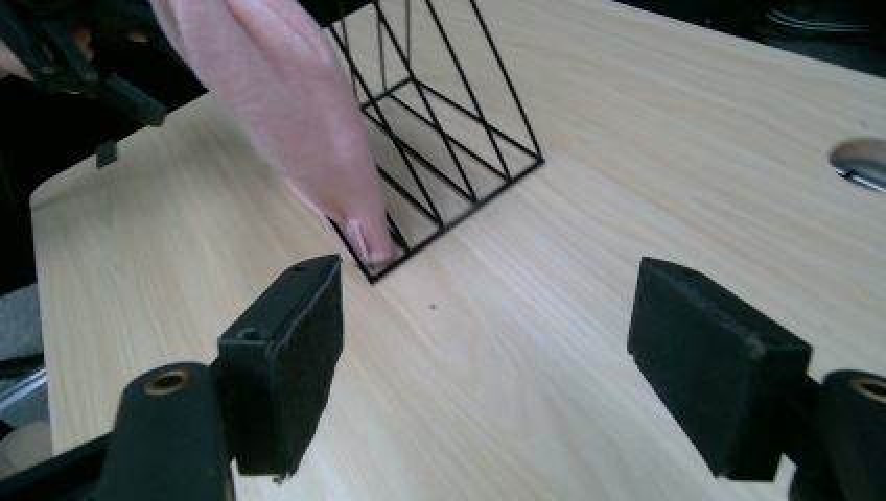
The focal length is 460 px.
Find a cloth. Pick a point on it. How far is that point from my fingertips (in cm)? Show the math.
Where the fingertips would meet: pixel (478, 276), depth ≈ 11.2 cm
Cloth: pixel (301, 115), depth ≈ 23.9 cm
Forward = object depth - fingertip depth = 23.9 - 11.2 = 12.7 cm
Right of the fingertips ≈ -8.3 cm
Down from the fingertips ≈ -7.8 cm
Distance = sqrt(forward^2 + right^2 + down^2) = sqrt(12.7^2 + (-8.3)^2 + (-7.8)^2) = 17.1 cm
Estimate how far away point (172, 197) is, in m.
0.423
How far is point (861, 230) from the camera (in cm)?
26.4
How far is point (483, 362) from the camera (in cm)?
26.2
